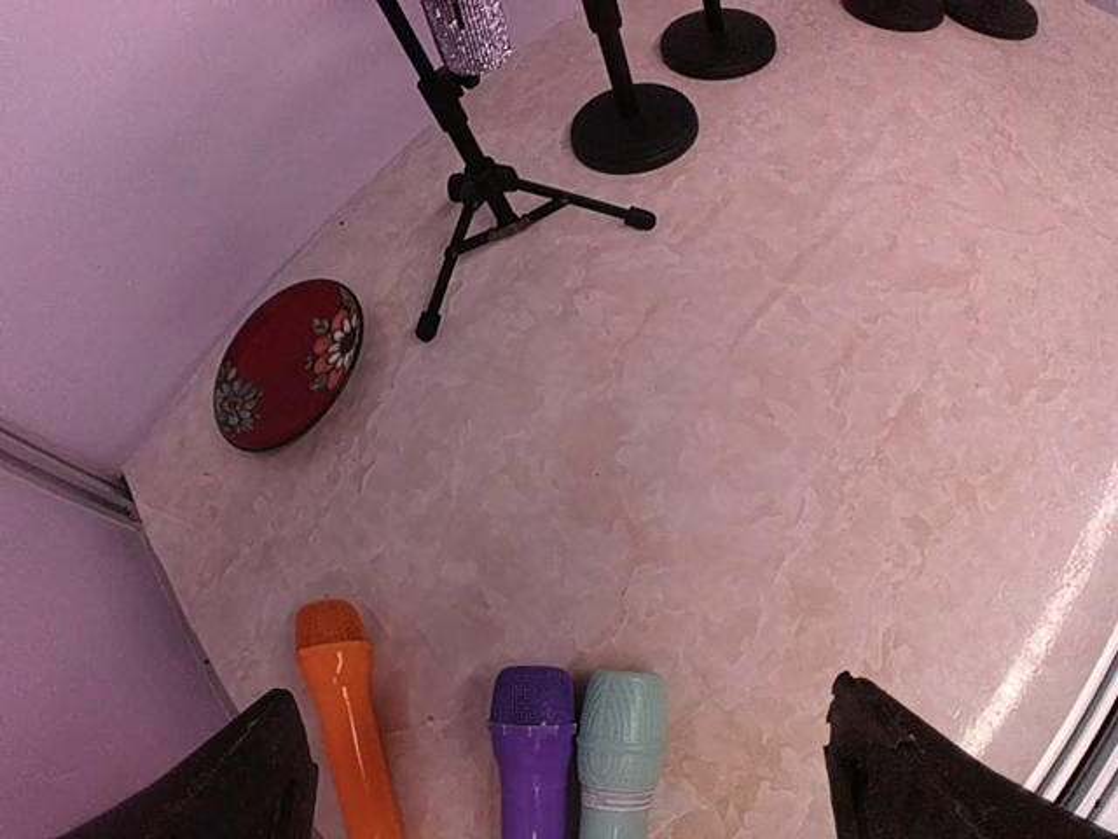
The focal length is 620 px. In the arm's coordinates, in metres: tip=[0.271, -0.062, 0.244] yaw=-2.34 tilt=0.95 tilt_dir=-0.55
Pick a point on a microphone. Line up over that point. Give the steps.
Microphone: at (533, 726)
Spot straight below the gripper: (698, 706)
Gap right in the image ≈ -0.075 m
Gap up in the image ≈ -0.006 m
Image right, in the arm's axes = (cos(yaw), sin(yaw)) = (cos(-2.34), sin(-2.34)) = (-0.696, -0.718)
Image up, in the arm's axes = (-sin(yaw), cos(yaw)) = (0.718, -0.696)
Move = gap right × image right + gap up × image up = -0.075 × (-0.696, -0.718) + (-0.006) × (0.718, -0.696) = (0.048, 0.058) m
Goal = tip + move = (0.271, -0.062) + (0.048, 0.058) = (0.319, -0.004) m
Length of the move = √(0.048² + 0.058²) = 0.075 m
Already lined up (within 0.02 m)? 0.075 ≥ 0.02, so no
